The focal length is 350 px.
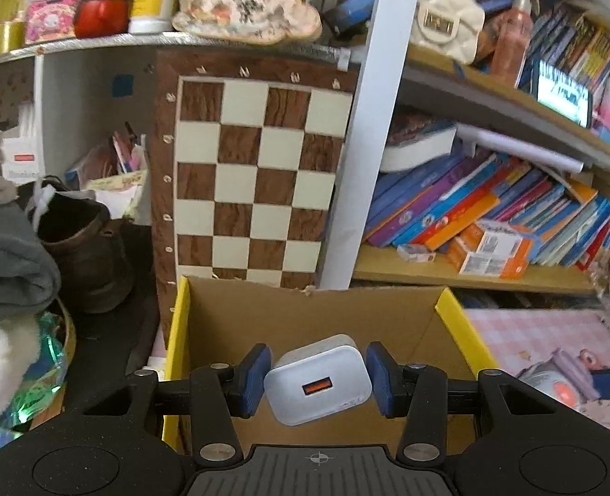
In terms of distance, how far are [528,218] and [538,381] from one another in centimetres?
49.9

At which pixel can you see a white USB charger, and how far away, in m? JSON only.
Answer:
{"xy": [320, 379], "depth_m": 0.119}

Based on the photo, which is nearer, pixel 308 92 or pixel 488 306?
pixel 308 92

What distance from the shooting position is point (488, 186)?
493mm

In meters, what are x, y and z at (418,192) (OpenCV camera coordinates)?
(0.165, -0.083, 0.487)

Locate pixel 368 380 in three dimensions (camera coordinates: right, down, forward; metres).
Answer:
(0.023, 0.048, 0.118)

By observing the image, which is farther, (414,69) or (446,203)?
(446,203)

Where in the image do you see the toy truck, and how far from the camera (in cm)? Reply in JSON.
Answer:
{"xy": [558, 385], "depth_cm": 12.1}

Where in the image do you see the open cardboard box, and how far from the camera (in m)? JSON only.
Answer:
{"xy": [311, 317], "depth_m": 0.297}

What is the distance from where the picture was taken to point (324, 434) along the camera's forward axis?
0.280 m

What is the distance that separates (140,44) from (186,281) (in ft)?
0.964

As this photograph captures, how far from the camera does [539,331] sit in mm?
468

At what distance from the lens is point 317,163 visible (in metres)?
0.261

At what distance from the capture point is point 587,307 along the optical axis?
59.2 cm

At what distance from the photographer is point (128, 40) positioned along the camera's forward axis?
31.6 cm

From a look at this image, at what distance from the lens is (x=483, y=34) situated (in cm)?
36.0

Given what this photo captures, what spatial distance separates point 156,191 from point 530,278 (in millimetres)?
607

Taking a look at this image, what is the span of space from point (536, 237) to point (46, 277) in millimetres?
653

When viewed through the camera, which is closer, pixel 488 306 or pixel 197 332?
pixel 197 332

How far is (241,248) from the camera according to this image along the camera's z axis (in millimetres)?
289
